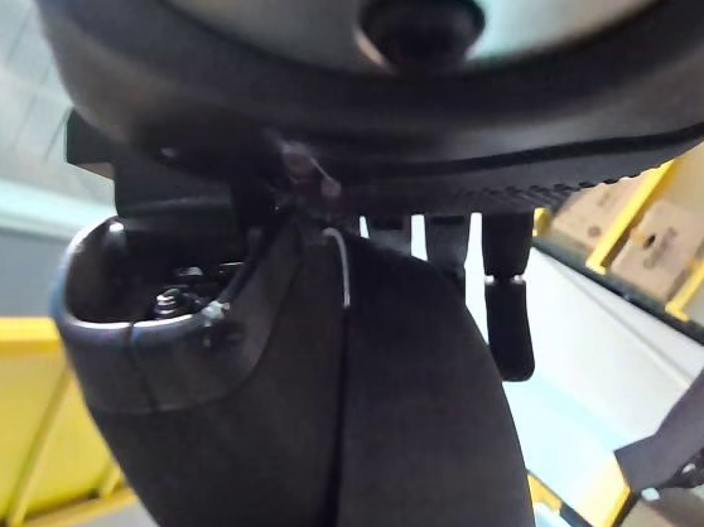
Query: From this vantage point, how far off is the surface at (509, 149)?
A) 10cm
B) 6cm
C) 2cm
D) 4cm
Result: B
Query: Depth reading at the surface at (533, 163)?
A) 13cm
B) 6cm
C) 4cm
D) 9cm
Result: B
Query: how far is it the surface at (533, 163) to the surface at (327, 430)
A) 3cm
B) 2cm
C) 11cm
D) 6cm
Result: D
Query: Q: distance between the surface at (509, 149) and the surface at (289, 373)?
A) 2cm
B) 3cm
C) 5cm
Result: C
